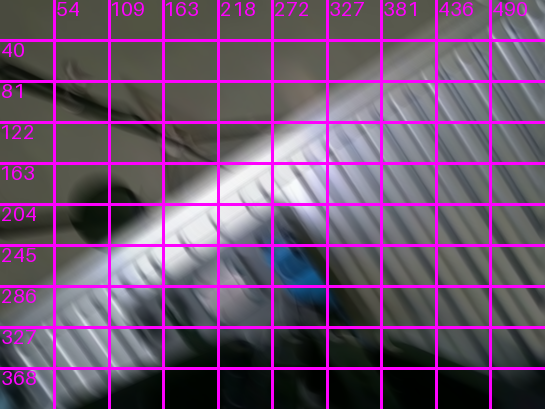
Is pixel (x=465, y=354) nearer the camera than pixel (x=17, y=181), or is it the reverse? pixel (x=465, y=354)
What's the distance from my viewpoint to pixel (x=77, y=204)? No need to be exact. approx. 1090mm
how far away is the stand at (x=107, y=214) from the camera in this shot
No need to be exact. approx. 1077mm
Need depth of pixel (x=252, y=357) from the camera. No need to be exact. approx. 112mm
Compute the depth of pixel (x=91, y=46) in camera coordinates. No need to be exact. approx. 1170mm
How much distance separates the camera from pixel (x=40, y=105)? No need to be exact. approx. 1156mm
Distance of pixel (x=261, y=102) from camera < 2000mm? yes
